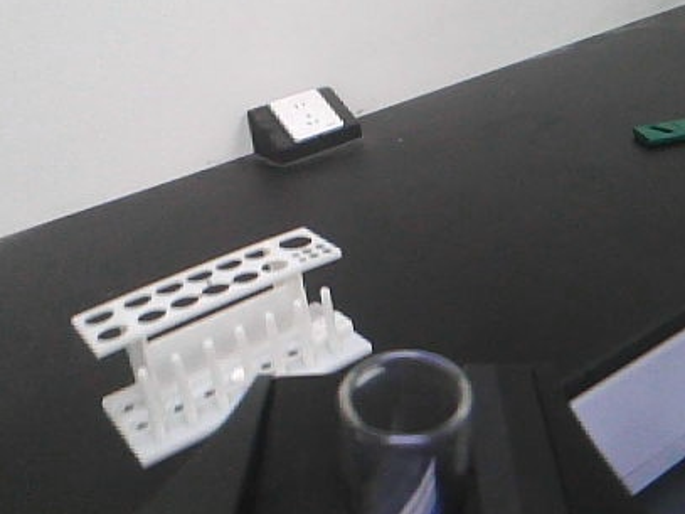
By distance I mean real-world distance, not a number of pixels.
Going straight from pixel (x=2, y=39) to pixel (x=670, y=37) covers 44.7 inches.
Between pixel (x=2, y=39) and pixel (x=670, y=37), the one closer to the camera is pixel (x=2, y=39).
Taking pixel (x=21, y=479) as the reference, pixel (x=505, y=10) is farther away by 30.5 inches.
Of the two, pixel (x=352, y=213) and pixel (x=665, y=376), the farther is pixel (x=665, y=376).
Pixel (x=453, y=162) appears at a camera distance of 44.0 inches.
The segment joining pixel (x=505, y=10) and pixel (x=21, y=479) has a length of 44.2 inches.
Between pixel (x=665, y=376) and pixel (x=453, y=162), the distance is 25.9 inches.
